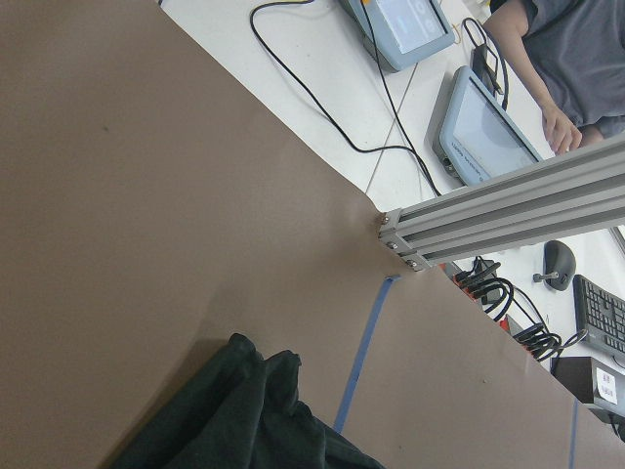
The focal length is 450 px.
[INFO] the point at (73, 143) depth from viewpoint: 296mm
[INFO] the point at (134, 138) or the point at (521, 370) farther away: the point at (521, 370)
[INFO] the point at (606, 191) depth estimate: 314mm
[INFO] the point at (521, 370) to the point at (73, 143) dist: 552mm
